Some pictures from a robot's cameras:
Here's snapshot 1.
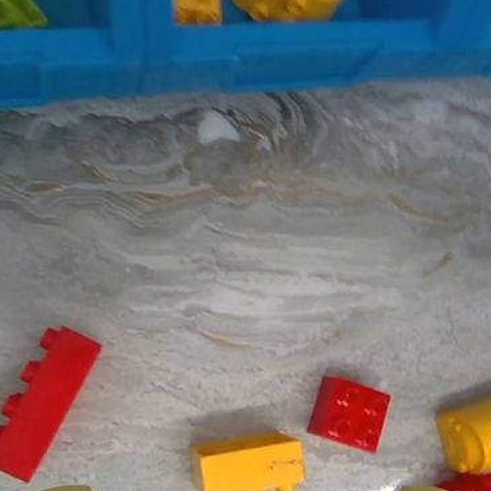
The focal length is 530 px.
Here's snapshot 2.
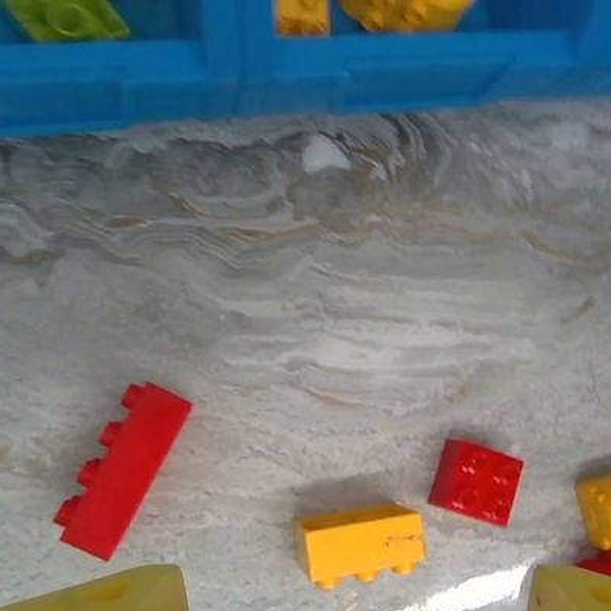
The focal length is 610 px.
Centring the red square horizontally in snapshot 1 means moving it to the left.
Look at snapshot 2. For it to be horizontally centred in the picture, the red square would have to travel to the left.
